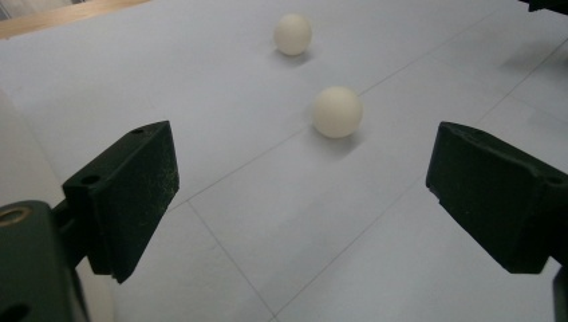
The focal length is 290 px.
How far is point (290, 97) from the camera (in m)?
0.270
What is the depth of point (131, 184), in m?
0.072
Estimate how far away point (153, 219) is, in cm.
8.3
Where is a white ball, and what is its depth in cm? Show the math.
Position in the image: (292, 31)
Edge pixels: (273, 34), (311, 34)
Size in the image = 311 - 273 = 38 px
Physical size: about 3.8 cm
Distance = focal length * physical size / size in the image = 290 * 3.8 / 38 = 29.0 cm
